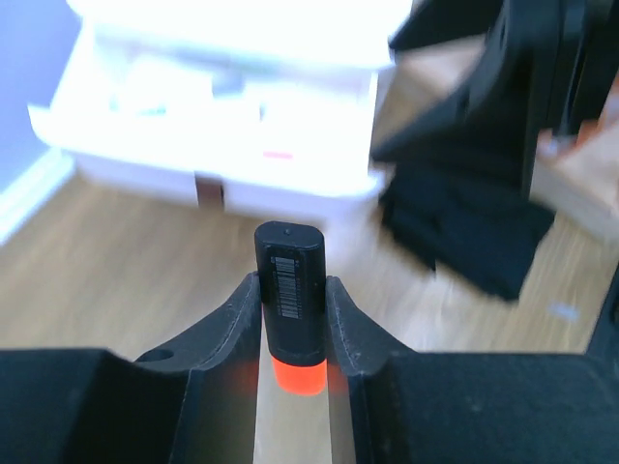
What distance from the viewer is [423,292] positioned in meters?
0.503

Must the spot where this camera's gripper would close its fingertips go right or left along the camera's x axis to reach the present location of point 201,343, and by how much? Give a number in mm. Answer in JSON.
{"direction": "left", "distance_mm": 18}

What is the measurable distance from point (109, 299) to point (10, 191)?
0.647 feet

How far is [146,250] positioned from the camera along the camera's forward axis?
481mm

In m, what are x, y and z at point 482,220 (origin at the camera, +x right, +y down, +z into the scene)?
(0.230, -0.021, 0.510)

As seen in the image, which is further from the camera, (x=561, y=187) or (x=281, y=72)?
(x=561, y=187)

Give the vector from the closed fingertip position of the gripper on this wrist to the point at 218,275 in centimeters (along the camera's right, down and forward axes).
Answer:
(-11.3, 3.0, 33.2)

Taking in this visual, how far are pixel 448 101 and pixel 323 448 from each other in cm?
41.2

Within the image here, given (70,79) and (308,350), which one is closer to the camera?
(308,350)

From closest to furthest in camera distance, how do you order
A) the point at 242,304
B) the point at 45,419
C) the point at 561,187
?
the point at 45,419 < the point at 242,304 < the point at 561,187

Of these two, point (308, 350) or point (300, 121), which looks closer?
point (308, 350)

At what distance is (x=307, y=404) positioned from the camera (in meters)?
0.447

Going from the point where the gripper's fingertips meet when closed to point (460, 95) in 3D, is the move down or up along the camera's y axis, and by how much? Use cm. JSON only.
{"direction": "up", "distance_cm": 7.4}

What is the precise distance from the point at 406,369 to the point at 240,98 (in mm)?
373

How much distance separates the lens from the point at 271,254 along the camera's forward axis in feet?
0.415

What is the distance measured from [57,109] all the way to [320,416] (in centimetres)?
40.2

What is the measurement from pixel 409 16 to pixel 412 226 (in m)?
0.291

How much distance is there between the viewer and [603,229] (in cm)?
54.5

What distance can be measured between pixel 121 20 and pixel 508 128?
0.958 feet

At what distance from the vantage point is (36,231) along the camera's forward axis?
1.555 ft

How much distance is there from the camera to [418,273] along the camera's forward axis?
51.1cm

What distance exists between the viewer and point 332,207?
327 millimetres

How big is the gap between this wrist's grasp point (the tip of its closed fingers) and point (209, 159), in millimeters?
169

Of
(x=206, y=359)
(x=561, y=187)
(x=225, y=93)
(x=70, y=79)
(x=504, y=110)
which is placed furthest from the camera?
(x=561, y=187)

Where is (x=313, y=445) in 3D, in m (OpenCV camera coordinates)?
(0.002, 0.241, 0.435)

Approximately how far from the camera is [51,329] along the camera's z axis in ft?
1.449

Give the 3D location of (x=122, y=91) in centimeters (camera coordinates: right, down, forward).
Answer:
(-18.0, -13.8, 35.7)
